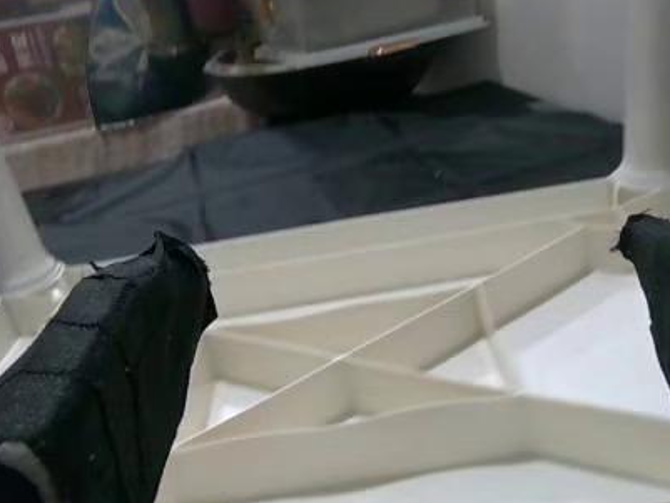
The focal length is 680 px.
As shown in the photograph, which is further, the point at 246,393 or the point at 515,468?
the point at 246,393

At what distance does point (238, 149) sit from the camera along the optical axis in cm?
88.7

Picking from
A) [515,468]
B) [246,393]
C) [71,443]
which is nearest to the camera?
[71,443]

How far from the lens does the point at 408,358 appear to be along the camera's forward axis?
371 millimetres

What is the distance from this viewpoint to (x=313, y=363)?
14.83 inches

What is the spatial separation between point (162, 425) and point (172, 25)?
3.994 feet

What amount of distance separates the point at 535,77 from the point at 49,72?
812 millimetres

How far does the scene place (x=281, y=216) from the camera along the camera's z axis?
671 mm

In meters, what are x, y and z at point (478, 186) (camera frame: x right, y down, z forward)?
(0.137, -0.062, 0.642)

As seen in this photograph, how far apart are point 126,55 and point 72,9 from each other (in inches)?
4.38

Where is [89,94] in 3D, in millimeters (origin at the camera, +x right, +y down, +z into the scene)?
(-420, -269, 1166)

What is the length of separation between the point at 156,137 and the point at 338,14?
1.579 ft

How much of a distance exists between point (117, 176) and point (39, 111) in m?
0.411

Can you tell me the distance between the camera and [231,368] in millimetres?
407

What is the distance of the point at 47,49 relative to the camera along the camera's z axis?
114.3 cm

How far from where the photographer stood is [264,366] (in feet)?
1.292

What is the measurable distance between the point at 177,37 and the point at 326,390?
100.9 cm

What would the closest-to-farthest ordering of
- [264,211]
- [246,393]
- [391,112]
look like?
1. [246,393]
2. [264,211]
3. [391,112]

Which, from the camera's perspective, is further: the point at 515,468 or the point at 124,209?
the point at 124,209

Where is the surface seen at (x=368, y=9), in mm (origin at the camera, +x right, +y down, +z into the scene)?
(43, -316, 867)

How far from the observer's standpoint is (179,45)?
3.996 ft

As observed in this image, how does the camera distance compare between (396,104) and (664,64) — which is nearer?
(664,64)

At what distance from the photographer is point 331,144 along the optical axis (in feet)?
2.757
